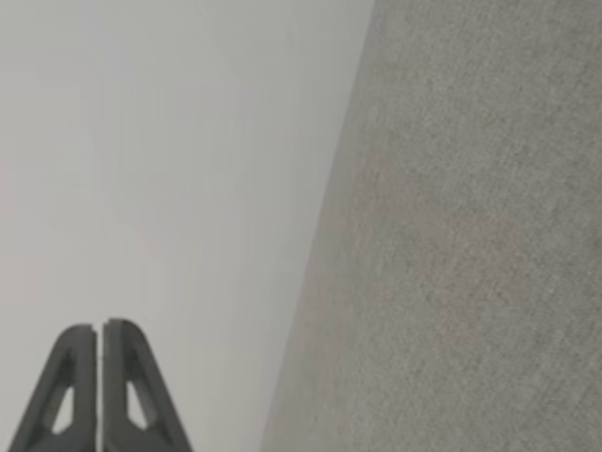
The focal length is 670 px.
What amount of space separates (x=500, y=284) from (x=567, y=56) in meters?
0.074

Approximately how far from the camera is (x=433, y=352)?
289mm

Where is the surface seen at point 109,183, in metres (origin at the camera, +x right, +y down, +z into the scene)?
(-0.153, -0.035, 0.542)

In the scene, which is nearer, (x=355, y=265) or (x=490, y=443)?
(x=490, y=443)

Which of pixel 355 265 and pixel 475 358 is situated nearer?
pixel 475 358

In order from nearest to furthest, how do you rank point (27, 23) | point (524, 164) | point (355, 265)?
point (524, 164)
point (355, 265)
point (27, 23)

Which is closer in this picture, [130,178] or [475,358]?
[475,358]

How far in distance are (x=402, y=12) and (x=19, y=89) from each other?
11.48 inches

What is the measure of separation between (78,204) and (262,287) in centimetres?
18.7

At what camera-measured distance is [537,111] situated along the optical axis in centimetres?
24.0

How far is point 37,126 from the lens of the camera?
1.645 ft

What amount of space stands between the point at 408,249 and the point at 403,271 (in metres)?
0.010

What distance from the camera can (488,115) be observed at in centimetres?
26.6

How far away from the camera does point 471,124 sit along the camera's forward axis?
276 millimetres

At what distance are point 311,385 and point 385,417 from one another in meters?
0.105

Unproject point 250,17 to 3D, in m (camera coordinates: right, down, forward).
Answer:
(-0.039, -0.161, 0.535)

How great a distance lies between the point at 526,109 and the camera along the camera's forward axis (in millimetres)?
246

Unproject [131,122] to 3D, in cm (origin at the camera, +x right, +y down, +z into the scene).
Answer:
(-13.1, -8.3, 52.8)

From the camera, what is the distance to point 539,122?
239 millimetres

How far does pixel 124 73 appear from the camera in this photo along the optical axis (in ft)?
1.682

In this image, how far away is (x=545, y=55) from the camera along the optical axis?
239 millimetres

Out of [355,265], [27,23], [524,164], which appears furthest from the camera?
[27,23]

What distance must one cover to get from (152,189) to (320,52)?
172 mm
